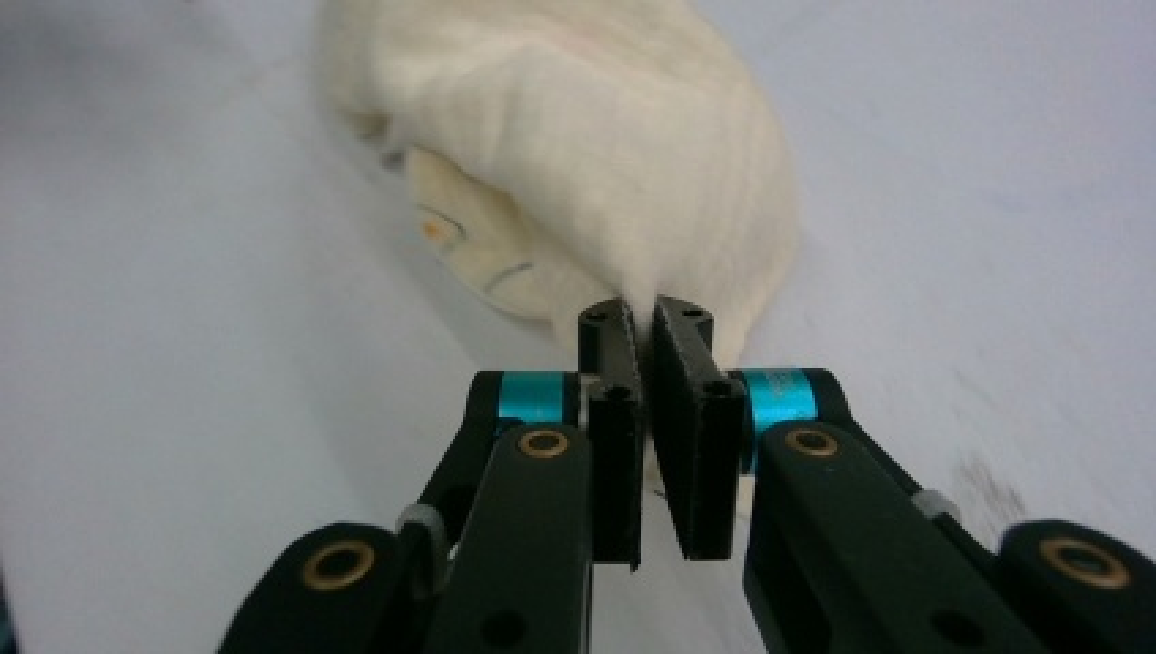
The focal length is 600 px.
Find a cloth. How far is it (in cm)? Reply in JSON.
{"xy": [576, 118], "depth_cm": 15.5}
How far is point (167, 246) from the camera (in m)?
0.219
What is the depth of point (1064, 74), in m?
0.220
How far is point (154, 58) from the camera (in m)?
0.285
